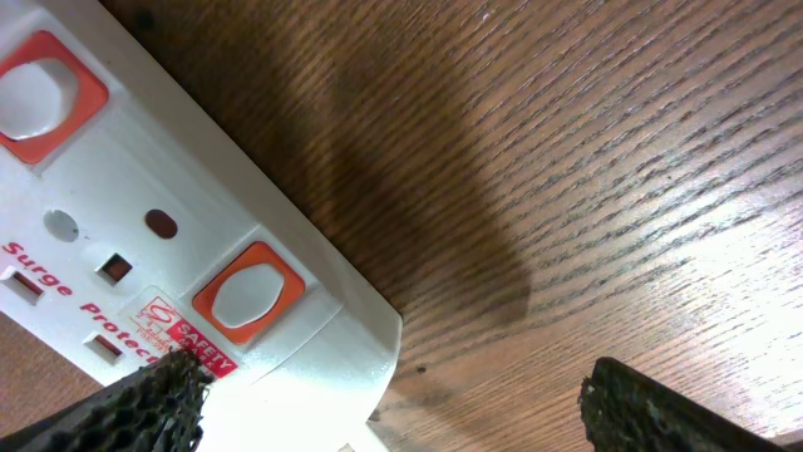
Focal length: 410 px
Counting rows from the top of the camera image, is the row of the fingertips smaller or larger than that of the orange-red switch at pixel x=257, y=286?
larger

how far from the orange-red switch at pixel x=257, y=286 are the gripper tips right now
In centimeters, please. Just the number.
3.8

